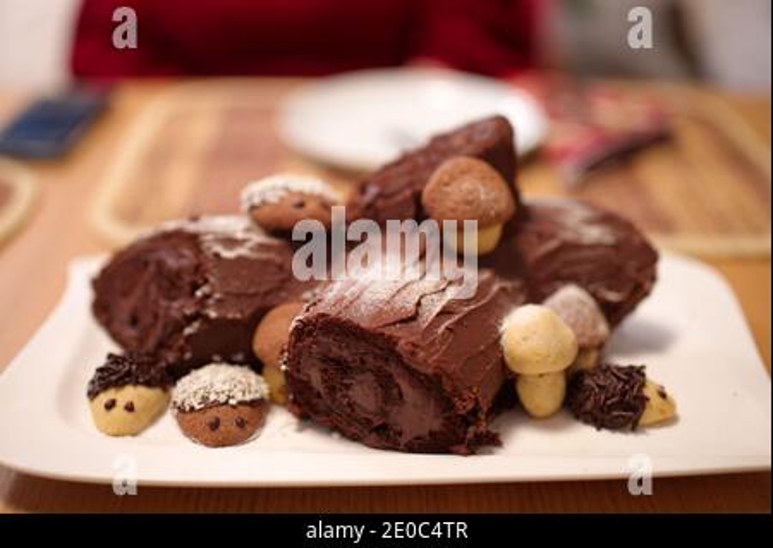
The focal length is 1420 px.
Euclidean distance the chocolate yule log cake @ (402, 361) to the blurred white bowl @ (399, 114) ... 50.3 centimetres
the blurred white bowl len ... 20.7 centimetres
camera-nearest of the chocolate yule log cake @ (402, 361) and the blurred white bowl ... The chocolate yule log cake
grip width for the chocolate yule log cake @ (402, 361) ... 8.0 centimetres
